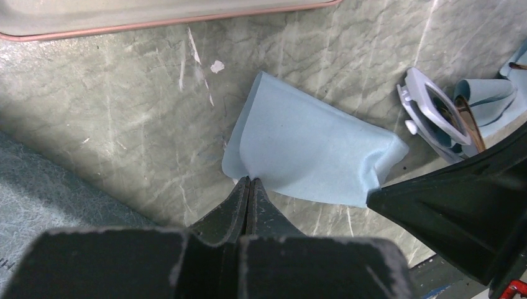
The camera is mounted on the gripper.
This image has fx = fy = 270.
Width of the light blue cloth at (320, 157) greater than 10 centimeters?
nope
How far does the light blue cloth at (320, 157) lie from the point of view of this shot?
about 17.3 centimeters
